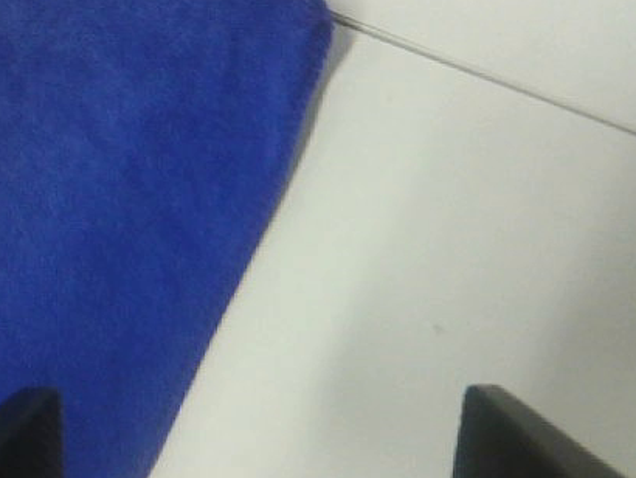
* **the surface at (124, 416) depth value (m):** 0.250
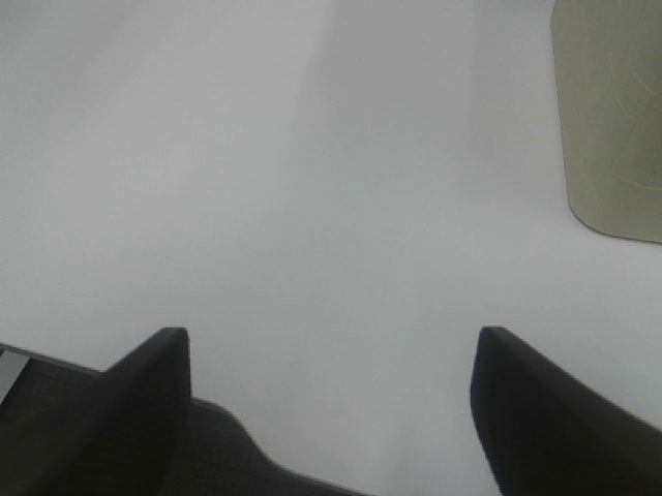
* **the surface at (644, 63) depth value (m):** 0.311
